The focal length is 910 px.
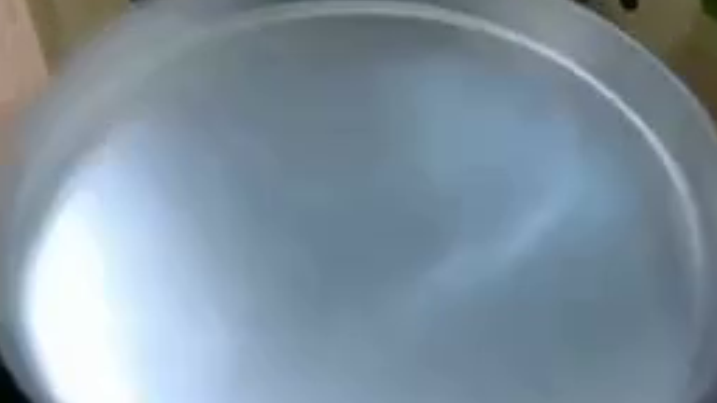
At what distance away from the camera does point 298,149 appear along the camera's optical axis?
8.6 centimetres

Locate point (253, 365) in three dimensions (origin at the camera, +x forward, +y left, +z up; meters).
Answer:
(0.072, 0.009, -0.013)

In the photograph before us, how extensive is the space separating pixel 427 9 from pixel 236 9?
0.021 metres

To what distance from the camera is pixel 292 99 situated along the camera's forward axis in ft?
0.296

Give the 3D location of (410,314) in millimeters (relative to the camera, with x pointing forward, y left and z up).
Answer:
(76, -4, -9)

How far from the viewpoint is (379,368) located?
0.073 m

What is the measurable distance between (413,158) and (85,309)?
33mm

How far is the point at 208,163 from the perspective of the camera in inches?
3.33

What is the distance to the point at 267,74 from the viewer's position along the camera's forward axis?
0.092m

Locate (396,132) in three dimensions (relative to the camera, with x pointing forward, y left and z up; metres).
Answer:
(0.088, -0.003, 0.007)

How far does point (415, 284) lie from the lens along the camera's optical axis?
0.256 feet

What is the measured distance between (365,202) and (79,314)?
0.027 metres

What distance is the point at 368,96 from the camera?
0.299 feet

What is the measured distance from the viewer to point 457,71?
0.094m

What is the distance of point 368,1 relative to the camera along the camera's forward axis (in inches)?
3.90

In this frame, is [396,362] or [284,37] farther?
[284,37]
